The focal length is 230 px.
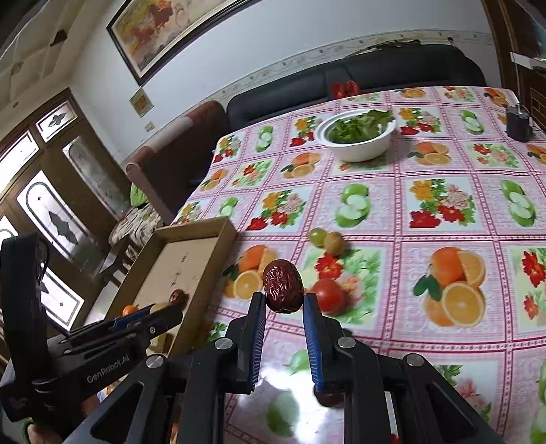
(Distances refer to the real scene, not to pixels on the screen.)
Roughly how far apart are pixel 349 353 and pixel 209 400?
4.9 cm

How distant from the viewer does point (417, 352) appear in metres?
0.139

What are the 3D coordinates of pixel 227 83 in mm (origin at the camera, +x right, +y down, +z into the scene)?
(-396, -1185, 1679)

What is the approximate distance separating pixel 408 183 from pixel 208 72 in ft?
6.535

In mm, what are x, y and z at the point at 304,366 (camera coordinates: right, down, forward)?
(28, 129, 176)

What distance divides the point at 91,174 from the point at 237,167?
310.7 centimetres

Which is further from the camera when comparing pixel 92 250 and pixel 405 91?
pixel 92 250

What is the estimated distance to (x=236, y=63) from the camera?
5.014 feet

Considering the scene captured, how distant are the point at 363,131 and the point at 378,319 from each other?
304mm

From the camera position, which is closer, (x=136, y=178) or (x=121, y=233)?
(x=136, y=178)

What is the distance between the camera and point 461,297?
149 millimetres

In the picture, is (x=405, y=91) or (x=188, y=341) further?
(x=405, y=91)

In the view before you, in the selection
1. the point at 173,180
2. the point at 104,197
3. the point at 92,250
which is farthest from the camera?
the point at 104,197

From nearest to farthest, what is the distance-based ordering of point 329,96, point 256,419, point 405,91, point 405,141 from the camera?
point 256,419
point 405,141
point 405,91
point 329,96

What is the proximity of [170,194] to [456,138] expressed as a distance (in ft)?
4.946

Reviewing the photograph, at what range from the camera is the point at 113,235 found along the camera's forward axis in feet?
7.145

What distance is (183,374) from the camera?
0.207ft

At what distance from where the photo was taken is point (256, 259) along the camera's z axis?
0.309 m

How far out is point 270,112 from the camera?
1.495m

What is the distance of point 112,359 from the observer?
0.289ft

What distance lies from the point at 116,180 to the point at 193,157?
2.133m

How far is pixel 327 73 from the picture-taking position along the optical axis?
121.1 centimetres

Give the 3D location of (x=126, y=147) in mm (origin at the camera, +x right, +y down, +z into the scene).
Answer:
(-2047, -1082, 2627)
